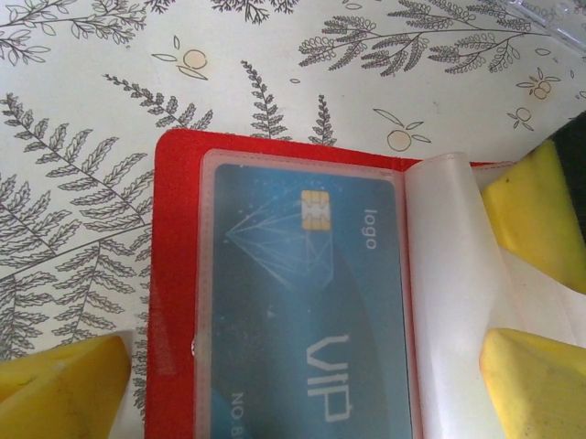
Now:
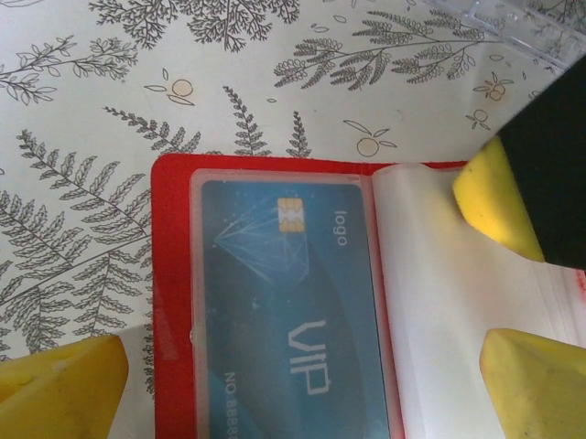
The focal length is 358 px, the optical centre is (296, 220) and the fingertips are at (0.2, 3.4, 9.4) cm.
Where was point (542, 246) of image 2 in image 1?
out of view
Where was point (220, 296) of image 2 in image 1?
[230, 301]
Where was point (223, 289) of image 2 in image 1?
[232, 292]
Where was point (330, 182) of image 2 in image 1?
[360, 175]
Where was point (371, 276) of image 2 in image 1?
[401, 288]
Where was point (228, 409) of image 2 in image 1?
[233, 437]
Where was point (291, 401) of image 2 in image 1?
[306, 428]
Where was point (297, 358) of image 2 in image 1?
[316, 379]
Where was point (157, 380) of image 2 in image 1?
[148, 399]
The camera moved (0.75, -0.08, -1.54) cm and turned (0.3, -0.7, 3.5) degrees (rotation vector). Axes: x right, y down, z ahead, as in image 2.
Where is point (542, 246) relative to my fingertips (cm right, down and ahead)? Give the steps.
In image 1: out of view, so can't triangulate
Depth ≈ 8.9 cm
Right of the camera = (x - centre x) × depth / focal length = (542 - 296) × 8.9 / 358 = 6.1 cm
Down from the camera = (y - centre y) × depth / focal length = (246 - 220) × 8.9 / 358 = 0.6 cm
Offset = (right, down, depth) - fingertips = (6.1, 0.6, 8.9) - (0.2, 3.4, 9.4) = (5.9, -2.8, -0.5) cm
Would closing now pinch that exact spot? no
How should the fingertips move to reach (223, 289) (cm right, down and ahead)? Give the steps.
In image 1: (232, 292)
Lens distortion: small
Corrected for the turn = (232, 292) rotated by (-0.3, 0.7, -3.5) degrees = (241, 297)
Parallax in x = 241 - 223 = 18 px
Pixels from centre = 241 - 296 = -55 px
Depth = (focal length × move right - pixels from centre × move ahead) / parallax = (358 × 0.75 - (-55) × (-1.54)) / 18 = (268.5 - 84.7) / 18 = 183.8 / 18 = 10.2 cm
Right of the camera = (x - centre x) × depth / focal length = (223 - 296) × 10.2 / 358 = -2.1 cm
Down from the camera = (y - centre y) × depth / focal length = (289 - 220) × 10.2 / 358 = 2.0 cm
Offset = (right, down, depth) - fingertips = (-2.1, 2.0, 10.2) - (0.2, 3.4, 9.4) = (-2.3, -1.4, 0.8) cm
Would closing now pinch that exact spot? maybe
